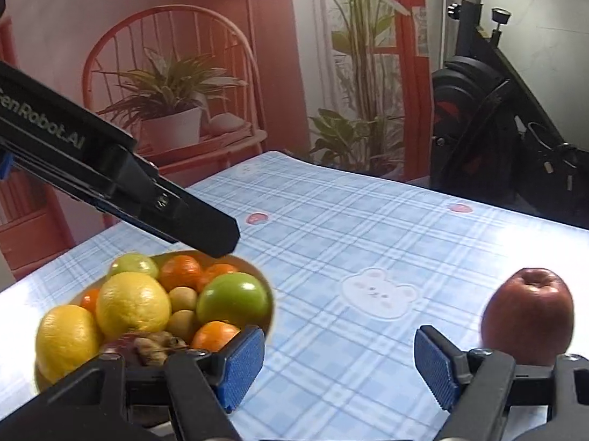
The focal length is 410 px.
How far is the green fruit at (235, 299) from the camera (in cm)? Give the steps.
Actual span: about 4.4 cm
Endpoints: (200, 295), (270, 304)
Span in pixels = sqrt((270 - 200)^2 + (304 - 295)^2) = 71 px
Distance = focal length * actual span / span in pixels = 410 * 4.4 / 71 = 25.4 cm
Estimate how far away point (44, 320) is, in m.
0.211
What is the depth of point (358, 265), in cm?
32.7
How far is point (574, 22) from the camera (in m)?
0.898
